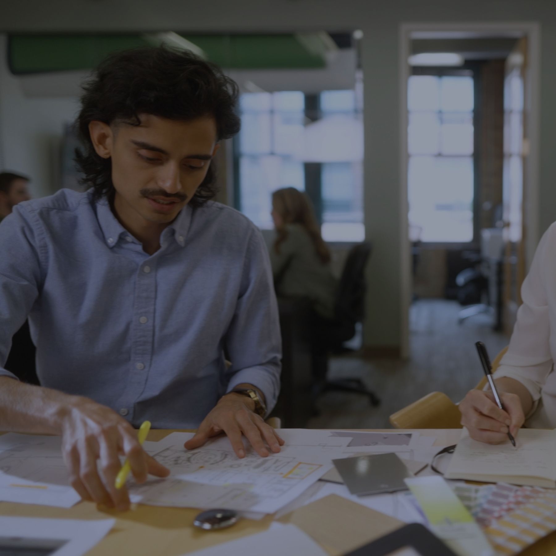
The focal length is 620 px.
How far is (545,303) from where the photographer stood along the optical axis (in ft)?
4.17

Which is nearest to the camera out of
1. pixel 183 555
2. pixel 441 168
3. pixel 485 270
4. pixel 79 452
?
pixel 183 555

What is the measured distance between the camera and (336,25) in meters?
4.34

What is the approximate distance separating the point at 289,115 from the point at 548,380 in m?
3.63

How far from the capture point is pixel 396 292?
456 cm

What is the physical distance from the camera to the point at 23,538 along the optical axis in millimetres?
720

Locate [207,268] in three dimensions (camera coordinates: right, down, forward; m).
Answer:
(-0.15, -0.02, 1.35)

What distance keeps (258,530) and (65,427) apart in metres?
0.32

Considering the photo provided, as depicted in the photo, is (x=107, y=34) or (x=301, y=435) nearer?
(x=301, y=435)

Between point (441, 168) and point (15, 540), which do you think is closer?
point (15, 540)

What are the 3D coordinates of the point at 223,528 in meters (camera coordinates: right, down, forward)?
(-0.07, 0.30, 0.74)

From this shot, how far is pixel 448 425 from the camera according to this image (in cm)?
127

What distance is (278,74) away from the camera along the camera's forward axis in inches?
178

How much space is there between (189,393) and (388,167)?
3.41 metres

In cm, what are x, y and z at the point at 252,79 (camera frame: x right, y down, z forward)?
(-19, -146, 453)

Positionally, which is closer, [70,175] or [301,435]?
[301,435]

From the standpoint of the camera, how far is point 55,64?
4.57 m

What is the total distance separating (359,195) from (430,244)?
4063mm

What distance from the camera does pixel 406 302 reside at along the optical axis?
4.54 m

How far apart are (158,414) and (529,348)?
795 millimetres

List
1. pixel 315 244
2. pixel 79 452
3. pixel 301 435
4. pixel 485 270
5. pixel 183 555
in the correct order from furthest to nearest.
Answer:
pixel 485 270 > pixel 315 244 > pixel 301 435 > pixel 79 452 > pixel 183 555

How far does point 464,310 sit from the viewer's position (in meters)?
6.78

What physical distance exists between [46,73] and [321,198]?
2.26m
